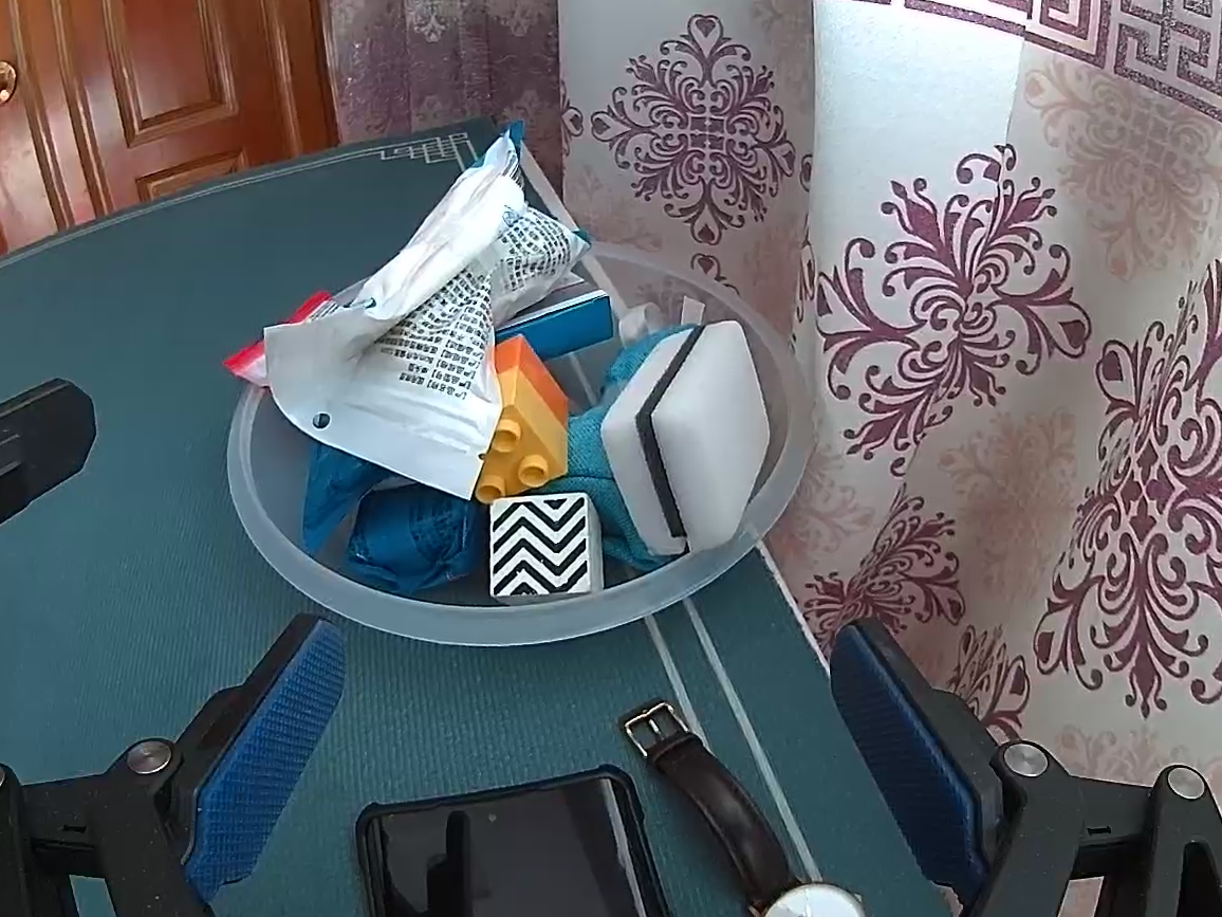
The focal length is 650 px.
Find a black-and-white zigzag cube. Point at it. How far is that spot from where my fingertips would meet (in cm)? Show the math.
Where the fingertips would meet: pixel (590, 617), depth: about 12.9 cm
Black-and-white zigzag cube: pixel (539, 547), depth: about 18.6 cm
Ahead = object depth - fingertip depth = 18.6 - 12.9 = 5.7 cm
Right of the fingertips: about -1.4 cm
Down from the fingertips: about -0.5 cm
Total distance = sqrt(ahead^2 + right^2 + down^2) = sqrt(5.7^2 + (-1.4)^2 + (-0.5)^2) = 5.9 cm
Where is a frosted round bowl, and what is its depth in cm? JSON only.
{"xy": [285, 536], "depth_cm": 19.2}
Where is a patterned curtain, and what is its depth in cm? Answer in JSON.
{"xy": [1058, 356], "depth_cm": 19.5}
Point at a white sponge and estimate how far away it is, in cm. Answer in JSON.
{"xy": [688, 431], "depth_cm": 16.4}
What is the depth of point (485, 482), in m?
0.194
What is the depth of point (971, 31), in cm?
12.1
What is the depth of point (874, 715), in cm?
8.8
